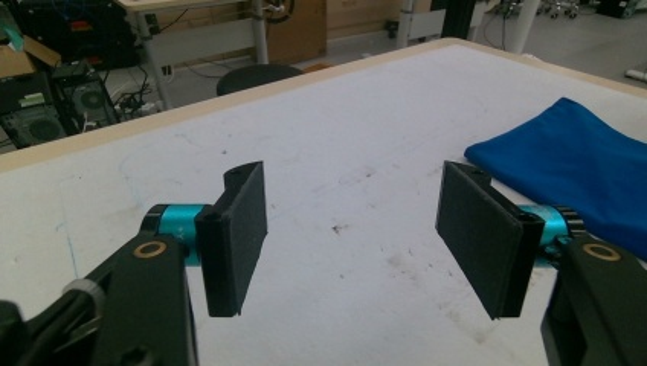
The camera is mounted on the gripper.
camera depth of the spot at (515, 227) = 2.8 in
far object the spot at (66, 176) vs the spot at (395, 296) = the spot at (66, 176)
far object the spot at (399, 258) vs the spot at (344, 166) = the spot at (344, 166)
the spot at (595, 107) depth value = 16.9 in
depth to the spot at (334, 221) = 10.5 in
